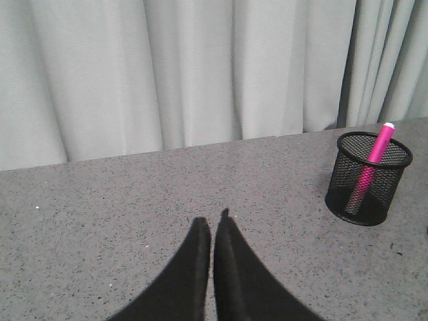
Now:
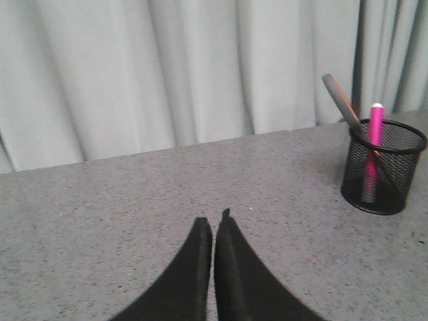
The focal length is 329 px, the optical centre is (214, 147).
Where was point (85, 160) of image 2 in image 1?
[69, 161]
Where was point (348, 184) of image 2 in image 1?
[332, 194]
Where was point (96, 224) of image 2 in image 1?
[78, 230]
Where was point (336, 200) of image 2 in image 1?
[319, 210]
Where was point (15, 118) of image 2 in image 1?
out of view
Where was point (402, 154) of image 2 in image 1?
[386, 168]
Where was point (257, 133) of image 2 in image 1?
[245, 138]
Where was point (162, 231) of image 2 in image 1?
[145, 239]
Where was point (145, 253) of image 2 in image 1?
[127, 261]
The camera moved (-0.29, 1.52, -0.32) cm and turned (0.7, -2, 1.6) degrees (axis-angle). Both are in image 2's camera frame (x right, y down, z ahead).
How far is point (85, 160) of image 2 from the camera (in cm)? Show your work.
Match in image 1: (69, 161)
Lens distortion: small
With the camera's turn undone = (69, 161) rotated by (-0.7, 2, -1.6) degrees = (83, 169)
Parallax in y = 169 - 160 = 9 px, too small to triangulate
Estimated depth ~ 58.9 cm
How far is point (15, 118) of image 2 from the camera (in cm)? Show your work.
Match in image 1: out of view, so can't triangulate
Estimated depth ~ 50.1 cm
